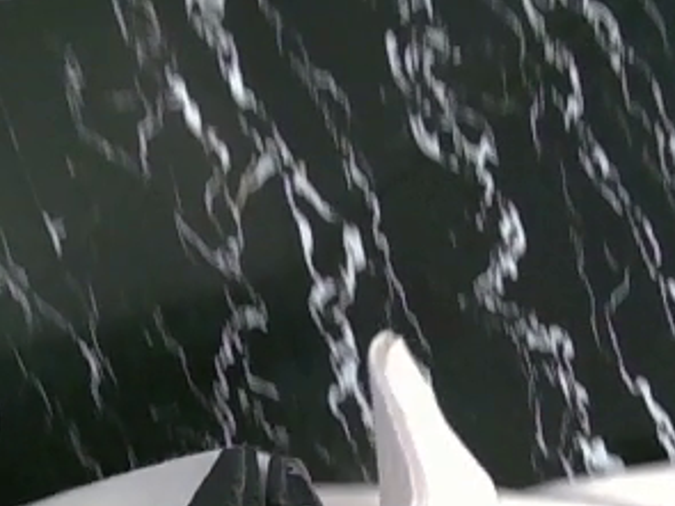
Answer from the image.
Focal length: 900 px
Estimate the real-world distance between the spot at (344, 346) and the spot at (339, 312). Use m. ~0.019 meters
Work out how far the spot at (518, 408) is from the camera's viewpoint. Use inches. ~19.8 inches
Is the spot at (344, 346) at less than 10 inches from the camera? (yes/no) no
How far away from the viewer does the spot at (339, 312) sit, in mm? ~479 millimeters
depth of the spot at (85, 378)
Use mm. ~413 millimeters
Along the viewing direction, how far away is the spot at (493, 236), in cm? ~53.6 centimeters
